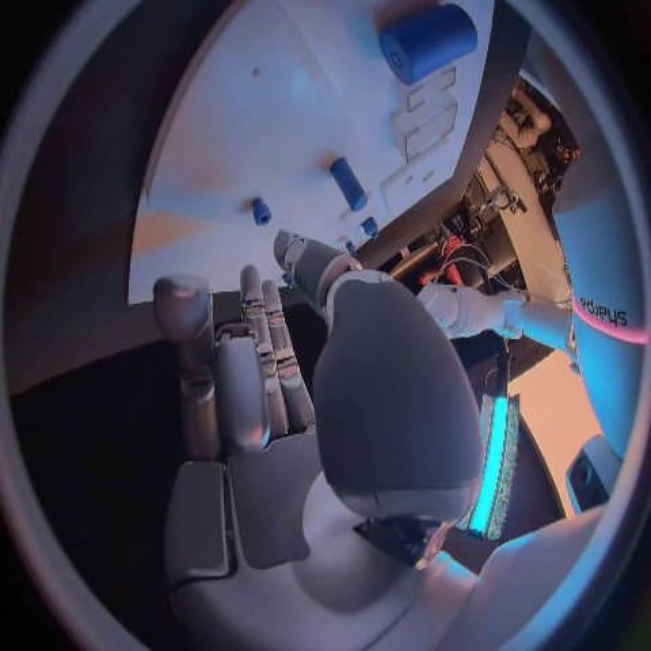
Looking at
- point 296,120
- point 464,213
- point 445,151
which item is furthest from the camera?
point 464,213

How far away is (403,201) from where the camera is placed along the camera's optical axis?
283 mm

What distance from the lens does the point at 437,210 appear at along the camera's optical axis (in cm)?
46.4

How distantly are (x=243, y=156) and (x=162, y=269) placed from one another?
0.105 metres

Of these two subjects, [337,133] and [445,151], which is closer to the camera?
[337,133]

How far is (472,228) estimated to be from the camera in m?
0.518

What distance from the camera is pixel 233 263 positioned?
191 millimetres

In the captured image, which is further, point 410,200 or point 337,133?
point 410,200

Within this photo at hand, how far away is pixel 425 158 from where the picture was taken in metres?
0.180

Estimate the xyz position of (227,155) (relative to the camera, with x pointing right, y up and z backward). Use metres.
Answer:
(-0.060, 0.085, -0.087)

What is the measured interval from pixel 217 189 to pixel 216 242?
51 millimetres

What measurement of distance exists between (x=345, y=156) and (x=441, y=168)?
224 millimetres

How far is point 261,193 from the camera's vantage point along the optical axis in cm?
13.1

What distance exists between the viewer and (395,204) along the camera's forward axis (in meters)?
0.278

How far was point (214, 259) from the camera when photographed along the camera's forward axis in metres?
0.164

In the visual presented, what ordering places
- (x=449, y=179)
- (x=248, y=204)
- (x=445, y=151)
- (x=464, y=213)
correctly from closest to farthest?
1. (x=248, y=204)
2. (x=445, y=151)
3. (x=449, y=179)
4. (x=464, y=213)

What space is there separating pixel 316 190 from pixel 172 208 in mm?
131

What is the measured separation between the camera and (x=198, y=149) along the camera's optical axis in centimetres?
7.3

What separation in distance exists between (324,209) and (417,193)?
0.203 metres

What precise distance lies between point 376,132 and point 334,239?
166 mm

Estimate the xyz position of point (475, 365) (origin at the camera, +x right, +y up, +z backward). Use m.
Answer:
(2.279, -0.498, -2.115)

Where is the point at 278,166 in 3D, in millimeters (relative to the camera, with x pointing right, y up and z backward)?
(-33, 97, -118)

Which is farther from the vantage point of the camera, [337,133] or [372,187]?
[372,187]
